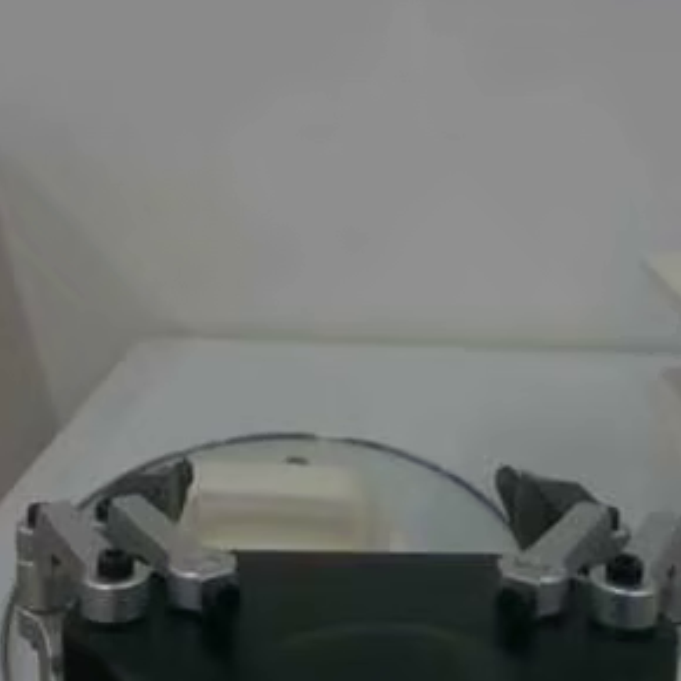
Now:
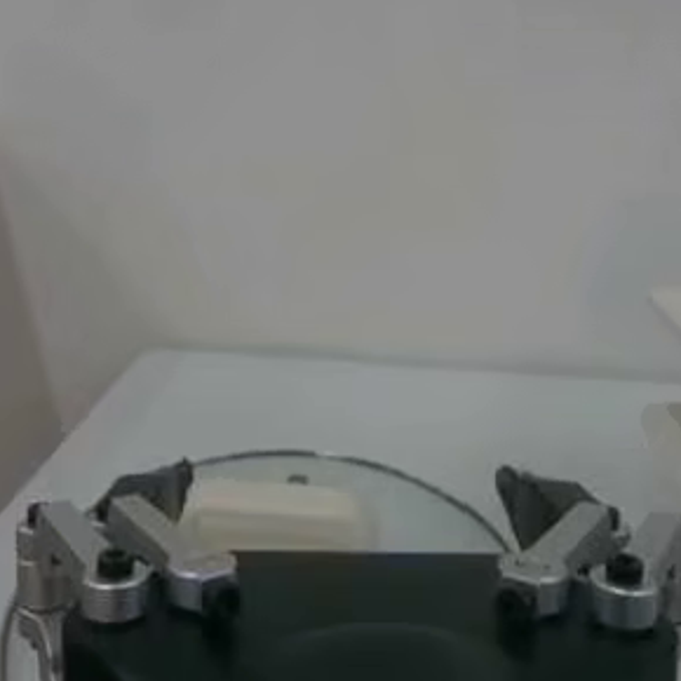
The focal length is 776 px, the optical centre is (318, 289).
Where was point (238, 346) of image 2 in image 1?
[233, 332]
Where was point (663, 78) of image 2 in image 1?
[652, 48]
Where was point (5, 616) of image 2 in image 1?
[6, 611]
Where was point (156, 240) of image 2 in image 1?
[146, 228]
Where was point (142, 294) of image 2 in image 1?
[134, 283]
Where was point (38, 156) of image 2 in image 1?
[25, 146]
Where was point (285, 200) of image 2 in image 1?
[275, 184]
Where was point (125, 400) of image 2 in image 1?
[121, 389]
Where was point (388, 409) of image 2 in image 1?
[385, 390]
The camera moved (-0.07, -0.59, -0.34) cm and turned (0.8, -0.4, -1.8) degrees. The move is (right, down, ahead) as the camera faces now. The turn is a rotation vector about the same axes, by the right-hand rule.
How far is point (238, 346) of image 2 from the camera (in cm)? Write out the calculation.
In image 1: (233, 332)
Lens distortion: small
Without the rotation = (233, 332) rotated by (-0.8, 0.4, 1.8) degrees = (237, 340)
Disparity in y = 340 - 346 = -6 px, too small to triangulate
Depth by eye ≈ 71.1 cm
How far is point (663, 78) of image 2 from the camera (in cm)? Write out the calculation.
In image 1: (652, 48)
Lens distortion: small
Without the rotation = (652, 48) rotated by (-0.8, 0.4, 1.8) degrees = (664, 70)
Disparity in y = 70 - 78 = -8 px, too small to triangulate
Depth by eye ≈ 58.3 cm
